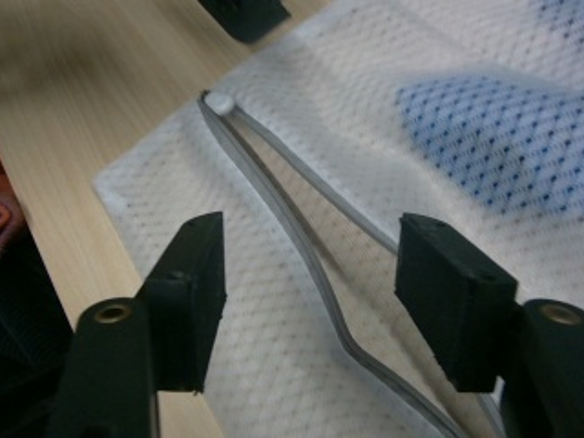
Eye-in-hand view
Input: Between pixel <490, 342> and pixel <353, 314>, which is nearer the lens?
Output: pixel <490, 342>
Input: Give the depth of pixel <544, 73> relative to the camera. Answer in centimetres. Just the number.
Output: 18.2
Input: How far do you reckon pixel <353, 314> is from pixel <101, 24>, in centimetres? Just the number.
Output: 23.1
